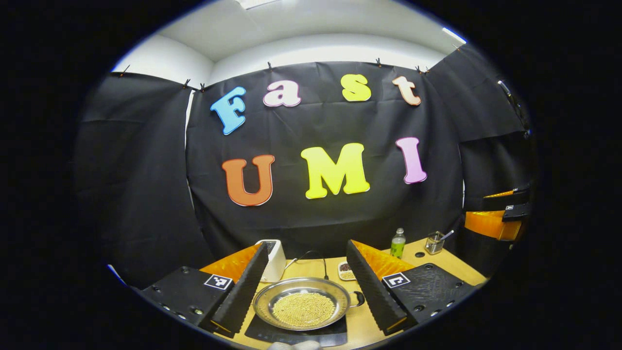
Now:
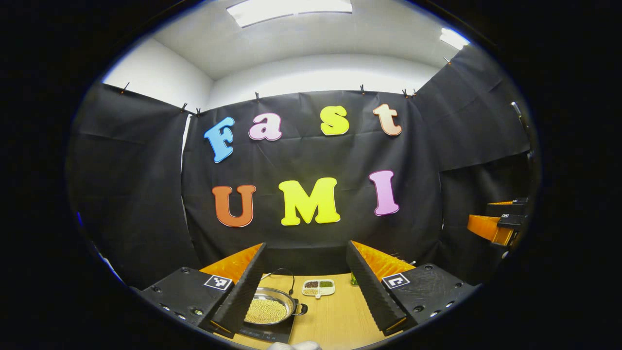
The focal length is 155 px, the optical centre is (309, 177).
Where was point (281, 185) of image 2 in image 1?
[303, 153]
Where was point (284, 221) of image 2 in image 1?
[308, 194]
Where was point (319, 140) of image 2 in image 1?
[342, 105]
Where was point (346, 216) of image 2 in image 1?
[375, 185]
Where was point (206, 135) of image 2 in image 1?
[213, 107]
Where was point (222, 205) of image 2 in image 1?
[235, 181]
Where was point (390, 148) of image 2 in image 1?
[413, 117]
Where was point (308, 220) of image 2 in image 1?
[336, 191]
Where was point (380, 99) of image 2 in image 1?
[397, 72]
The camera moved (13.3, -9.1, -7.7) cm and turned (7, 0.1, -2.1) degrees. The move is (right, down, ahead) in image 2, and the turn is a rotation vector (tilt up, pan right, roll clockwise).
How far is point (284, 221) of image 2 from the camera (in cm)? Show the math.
Same point in image 1: (308, 194)
Lens distortion: too large to triangulate
Estimated depth ≈ 80.8 cm
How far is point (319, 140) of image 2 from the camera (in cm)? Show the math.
Same point in image 1: (342, 105)
Lens distortion: too large to triangulate
Estimated depth ≈ 86.1 cm
